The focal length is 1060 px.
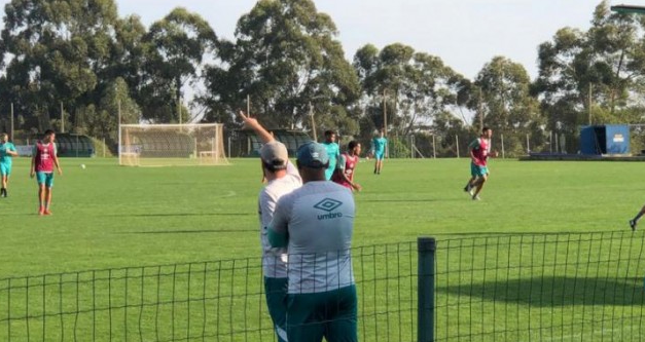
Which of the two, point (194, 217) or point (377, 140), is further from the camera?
point (377, 140)

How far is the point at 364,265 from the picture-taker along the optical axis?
12303 mm

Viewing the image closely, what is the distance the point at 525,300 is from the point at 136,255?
6195mm

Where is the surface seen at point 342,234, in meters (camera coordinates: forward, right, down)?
(5.55, 0.10, 0.33)

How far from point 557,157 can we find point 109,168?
91.3 feet

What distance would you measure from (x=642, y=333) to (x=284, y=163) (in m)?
3.45

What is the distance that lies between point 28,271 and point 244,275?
105 inches

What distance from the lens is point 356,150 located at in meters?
23.0

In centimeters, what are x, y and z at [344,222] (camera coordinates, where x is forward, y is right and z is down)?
(556, 11, 27)

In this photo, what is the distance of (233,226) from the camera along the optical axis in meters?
18.4

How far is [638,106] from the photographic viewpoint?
7891cm

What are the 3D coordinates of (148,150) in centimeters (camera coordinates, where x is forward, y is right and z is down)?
(6813, -1113, -132)

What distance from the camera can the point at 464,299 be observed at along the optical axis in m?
9.78

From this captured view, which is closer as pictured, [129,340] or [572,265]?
[129,340]

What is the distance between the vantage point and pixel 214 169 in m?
50.7

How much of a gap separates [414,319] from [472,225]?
30.1 ft

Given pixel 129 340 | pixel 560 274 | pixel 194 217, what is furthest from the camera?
pixel 194 217

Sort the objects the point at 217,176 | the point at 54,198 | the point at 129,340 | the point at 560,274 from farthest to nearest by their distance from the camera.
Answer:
1. the point at 217,176
2. the point at 54,198
3. the point at 560,274
4. the point at 129,340

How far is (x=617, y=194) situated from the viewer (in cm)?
2643

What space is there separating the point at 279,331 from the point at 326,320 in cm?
83

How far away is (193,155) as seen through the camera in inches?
2746

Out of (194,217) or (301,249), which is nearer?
(301,249)

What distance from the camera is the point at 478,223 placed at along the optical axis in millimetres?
18372
